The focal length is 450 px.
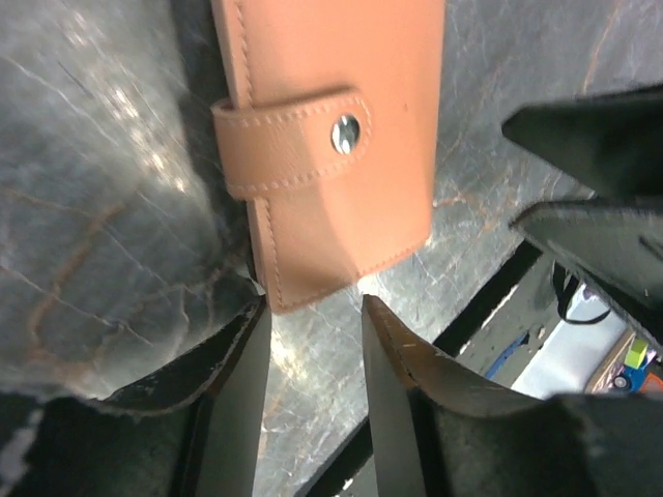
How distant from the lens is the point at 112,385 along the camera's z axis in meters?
0.12

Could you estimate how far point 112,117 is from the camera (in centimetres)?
9.9

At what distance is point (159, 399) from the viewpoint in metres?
0.07

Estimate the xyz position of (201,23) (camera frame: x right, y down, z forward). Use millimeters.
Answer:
(-31, -53, 105)

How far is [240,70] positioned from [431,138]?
0.07m

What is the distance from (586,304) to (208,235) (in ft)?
1.39

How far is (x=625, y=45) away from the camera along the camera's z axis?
28.6 cm

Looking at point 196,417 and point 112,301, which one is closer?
point 196,417

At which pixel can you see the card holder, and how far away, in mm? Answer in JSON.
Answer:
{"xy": [332, 134], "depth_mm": 114}

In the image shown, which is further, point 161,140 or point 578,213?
point 578,213

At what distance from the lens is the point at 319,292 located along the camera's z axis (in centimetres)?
13.9

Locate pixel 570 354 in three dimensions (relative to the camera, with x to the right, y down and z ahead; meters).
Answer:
(0.257, 0.114, 0.486)

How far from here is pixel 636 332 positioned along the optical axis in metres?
0.15

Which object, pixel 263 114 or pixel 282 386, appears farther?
pixel 282 386

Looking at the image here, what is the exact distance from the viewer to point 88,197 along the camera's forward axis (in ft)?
0.33

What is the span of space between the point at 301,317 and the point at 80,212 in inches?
3.44

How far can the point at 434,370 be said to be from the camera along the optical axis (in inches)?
3.37

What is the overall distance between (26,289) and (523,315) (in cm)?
31.6
